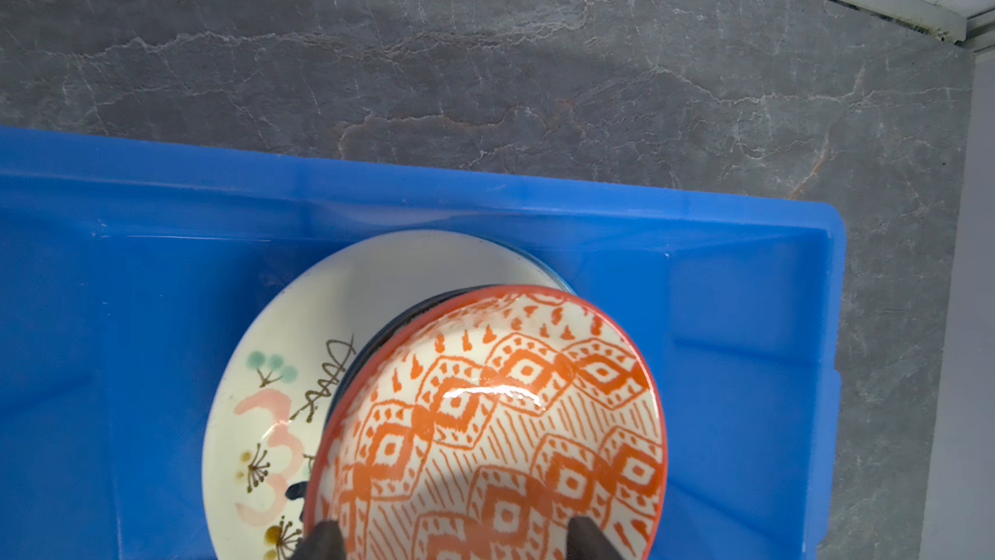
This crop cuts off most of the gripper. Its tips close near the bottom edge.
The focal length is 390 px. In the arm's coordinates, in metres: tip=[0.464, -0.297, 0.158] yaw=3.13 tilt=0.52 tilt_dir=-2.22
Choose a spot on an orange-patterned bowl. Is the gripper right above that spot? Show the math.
Orange-patterned bowl: at (491, 438)
Spot straight below the gripper: (395, 460)
Error right in the image ≈ 0.041 m
Error up in the image ≈ 0.001 m
Image right, in the arm's axes = (cos(yaw), sin(yaw)) = (cos(3.13), sin(3.13)) = (-1.000, 0.012)
Image up, in the arm's axes = (-sin(yaw), cos(yaw)) = (-0.012, -1.000)
Move = error right × image right + error up × image up = 0.041 × (-1.000, 0.012) + 0.001 × (-0.012, -1.000) = (-0.041, -0.001) m
Goal = tip + move = (0.464, -0.297) + (-0.041, -0.001) = (0.423, -0.298) m
Length of the move = √((-0.041)² + (-0.001)²) = 0.041 m
Lined up (within 0.02 m)? 0.041 ≥ 0.02, so no
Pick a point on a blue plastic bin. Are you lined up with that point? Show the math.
Blue plastic bin: at (6, 341)
Spot straight below the gripper: (395, 460)
Error right in the image ≈ -0.124 m
Error up in the image ≈ 0.044 m
Image right, in the arm's axes = (cos(yaw), sin(yaw)) = (cos(3.13), sin(3.13)) = (-1.000, 0.012)
Image up, in the arm's axes = (-sin(yaw), cos(yaw)) = (-0.012, -1.000)
Move = error right × image right + error up × image up = -0.124 × (-1.000, 0.012) + 0.044 × (-0.012, -1.000) = (0.123, -0.045) m
Goal = tip + move = (0.464, -0.297) + (0.123, -0.045) = (0.587, -0.342) m
Length of the move = √(0.123² + (-0.045)²) = 0.131 m
Lined up (within 0.02 m)? 0.131 ≥ 0.02, so no
